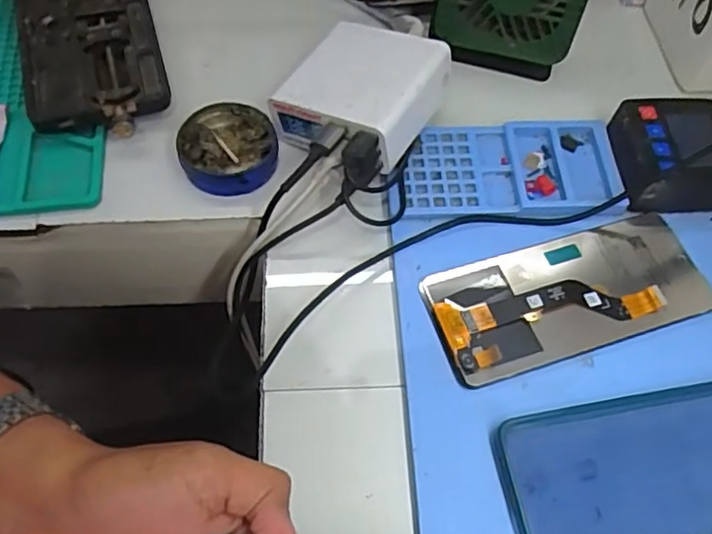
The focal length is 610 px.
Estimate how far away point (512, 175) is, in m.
0.390
